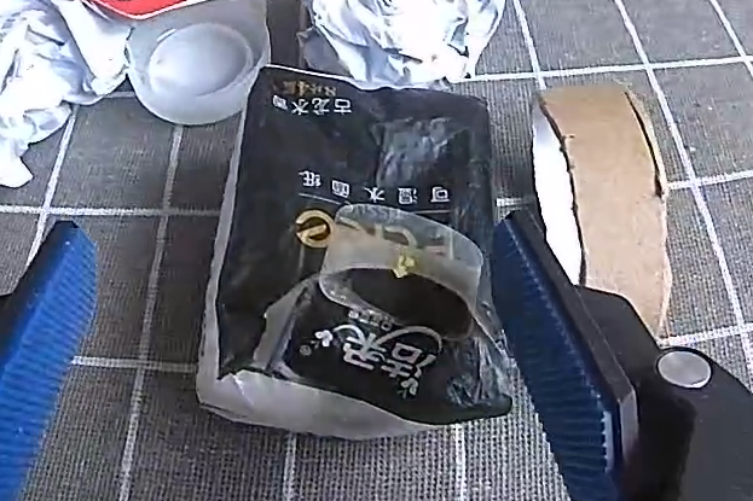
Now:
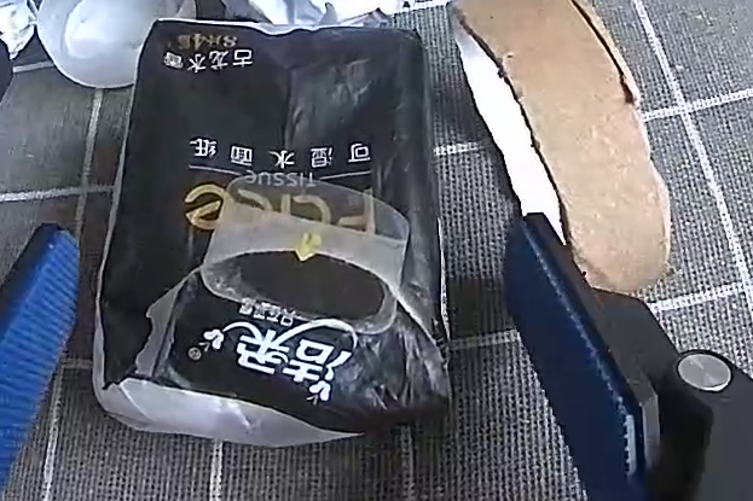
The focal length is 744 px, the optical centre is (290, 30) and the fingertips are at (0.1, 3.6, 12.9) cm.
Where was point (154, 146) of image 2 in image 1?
[267, 175]
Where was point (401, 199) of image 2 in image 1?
[474, 234]
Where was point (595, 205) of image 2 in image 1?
[616, 267]
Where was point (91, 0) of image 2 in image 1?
[169, 41]
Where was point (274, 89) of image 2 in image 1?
[369, 136]
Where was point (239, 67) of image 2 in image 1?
[340, 114]
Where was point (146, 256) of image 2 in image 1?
[261, 267]
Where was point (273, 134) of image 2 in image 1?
[365, 173]
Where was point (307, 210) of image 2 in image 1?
[398, 238]
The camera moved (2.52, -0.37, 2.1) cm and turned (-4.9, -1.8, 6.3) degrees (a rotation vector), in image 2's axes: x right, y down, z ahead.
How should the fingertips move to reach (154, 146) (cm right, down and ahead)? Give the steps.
Match in image 1: (267, 175)
Lens distortion: small
Corrected for the turn = (267, 175) rotated by (4.9, 1.8, -6.3) degrees = (303, 110)
Parallax in x = 303 - 154 = 149 px
Pixels from centre = 303 - 290 = 13 px
Depth = (focal length * move right - pixels from centre * move ahead) / parallax = (744 * 2.52 - 13 * 2.1) / 149 = (1874.88 - 27.3) / 149 = 1847.58 / 149 = 12.4 cm
Right of the camera = (x - centre x) * depth / focal length = (154 - 290) * 12.4 / 744 = -2.3 cm
Down from the camera = (y - centre y) * depth / focal length = (146 - 30) * 12.4 / 744 = 1.9 cm
Offset = (right, down, depth) - fingertips = (-2.3, 1.9, 12.4) - (0.1, 3.6, 12.9) = (-2.4, -1.7, -0.5) cm
Between the fingers? maybe
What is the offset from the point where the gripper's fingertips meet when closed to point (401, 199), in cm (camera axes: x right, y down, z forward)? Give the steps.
Match in image 1: (474, 234)
Lens distortion: too large to triangulate
Estimated depth ~ 11.6 cm
Right of the camera = (x - centre x) * depth / focal length = (401 - 290) * 11.6 / 744 = 1.7 cm
Down from the camera = (y - centre y) * depth / focal length = (199 - 30) * 11.6 / 744 = 2.6 cm
Offset = (right, down, depth) - fingertips = (1.7, 2.6, 11.6) - (0.1, 3.6, 12.9) = (1.6, -1.0, -1.3) cm
Between the fingers? maybe
